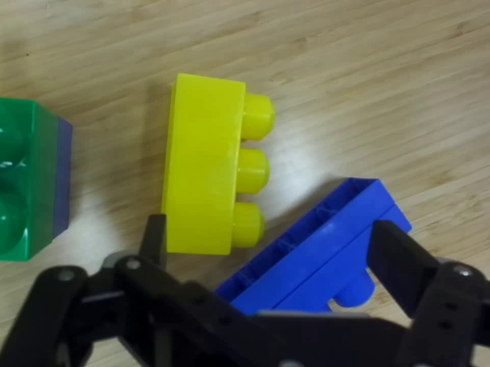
(1) Looking at the yellow block at pixel (204, 167), how wide is it? Measure in cm. A rough figure will do. Spell it out.
Solution: Six centimetres
(2) How far is the yellow block at pixel (204, 167) from me, looking through this camera? Measure in cm. A rough figure will do. Spell it out.
Solution: Nineteen centimetres
(3) camera to the long blue block at pixel (311, 250) distance pls
Measure in cm. A rough figure will do. Spell it out.
Solution: Twenty centimetres
(4) The yellow block at pixel (204, 167) — how long is it? Measure in cm. A rough figure will do. Spell it out.
Solution: Nine centimetres
